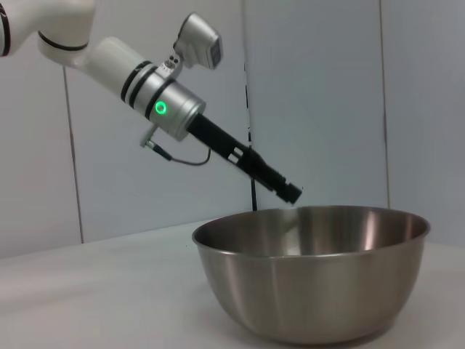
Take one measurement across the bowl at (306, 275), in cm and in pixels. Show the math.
Real size: about 17.3 cm
Edges: (206, 275), (416, 275)
Apparent size = 416 - 206 = 210 px
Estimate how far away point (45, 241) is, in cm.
80.7
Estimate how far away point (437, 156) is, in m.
0.645
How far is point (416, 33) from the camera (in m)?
0.646
